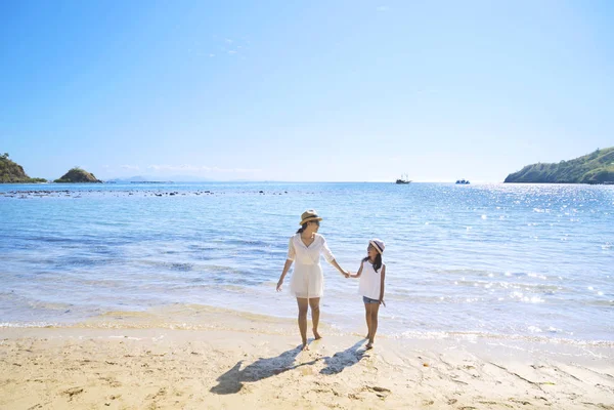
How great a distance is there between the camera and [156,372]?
17.7 feet

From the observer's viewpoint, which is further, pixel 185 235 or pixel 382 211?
pixel 382 211

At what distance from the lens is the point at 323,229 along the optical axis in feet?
81.5

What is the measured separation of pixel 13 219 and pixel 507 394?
1402 inches

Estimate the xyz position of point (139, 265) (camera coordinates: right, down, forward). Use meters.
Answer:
(-6.22, 2.26, 13.21)

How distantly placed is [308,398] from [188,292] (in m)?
6.27

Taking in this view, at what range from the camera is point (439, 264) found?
13.5 m

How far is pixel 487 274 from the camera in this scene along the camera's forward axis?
12281mm

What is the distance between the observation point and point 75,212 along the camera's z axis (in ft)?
116

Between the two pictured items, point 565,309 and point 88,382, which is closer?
point 88,382

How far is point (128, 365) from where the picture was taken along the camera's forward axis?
18.4ft

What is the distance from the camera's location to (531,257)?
50.5 feet

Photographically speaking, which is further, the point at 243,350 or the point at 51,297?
the point at 51,297

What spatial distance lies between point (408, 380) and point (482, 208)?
50976 mm

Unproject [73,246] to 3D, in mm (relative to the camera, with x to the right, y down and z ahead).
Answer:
(-11284, 2000, 17156)

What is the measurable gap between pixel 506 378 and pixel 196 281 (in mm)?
8721

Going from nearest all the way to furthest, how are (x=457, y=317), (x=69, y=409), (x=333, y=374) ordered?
(x=69, y=409) → (x=333, y=374) → (x=457, y=317)

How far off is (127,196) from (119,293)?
7114 cm

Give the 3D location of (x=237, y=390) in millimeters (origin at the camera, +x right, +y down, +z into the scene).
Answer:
(-957, 2559, 4926)

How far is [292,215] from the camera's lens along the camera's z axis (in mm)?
35500

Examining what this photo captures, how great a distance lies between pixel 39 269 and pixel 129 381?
10.1 metres

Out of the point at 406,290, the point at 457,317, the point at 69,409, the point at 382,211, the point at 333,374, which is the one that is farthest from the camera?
the point at 382,211

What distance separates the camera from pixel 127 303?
29.5 ft
